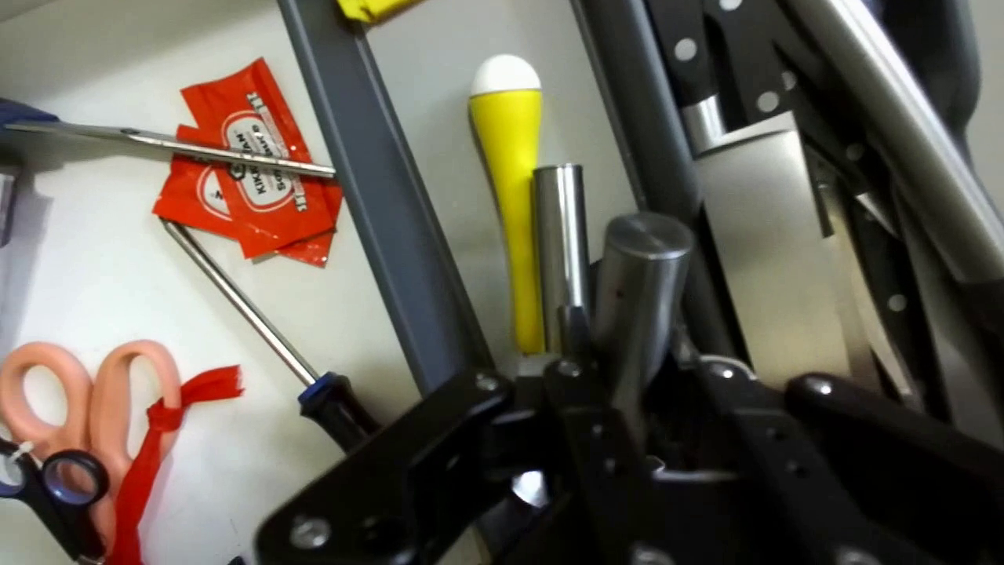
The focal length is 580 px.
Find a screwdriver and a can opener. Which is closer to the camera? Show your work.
Screwdriver: at (244, 306), depth ≈ 26.4 cm
Can opener: at (647, 267), depth ≈ 11.9 cm
Comparison: 11.9 < 26.4
Closer to the camera: can opener
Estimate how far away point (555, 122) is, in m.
0.241
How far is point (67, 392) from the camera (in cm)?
27.1
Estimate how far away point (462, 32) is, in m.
0.233
